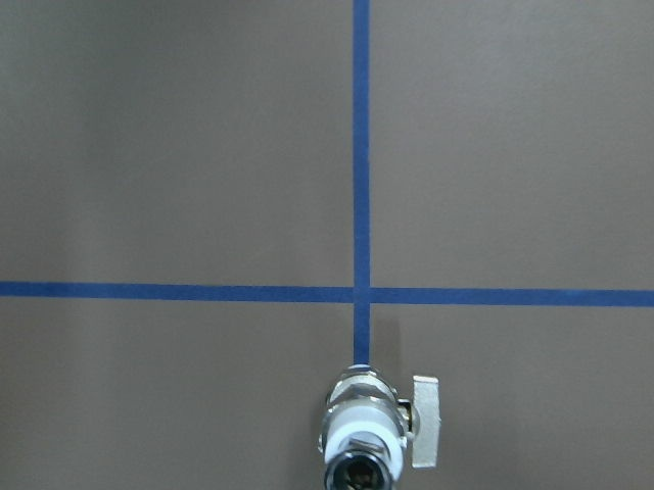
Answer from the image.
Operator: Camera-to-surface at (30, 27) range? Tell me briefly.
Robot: It's roughly 31.1 cm from the lens.
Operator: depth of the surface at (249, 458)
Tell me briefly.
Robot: 29.9 cm or so.
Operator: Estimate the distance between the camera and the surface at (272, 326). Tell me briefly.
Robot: Somewhere near 29.7 cm.
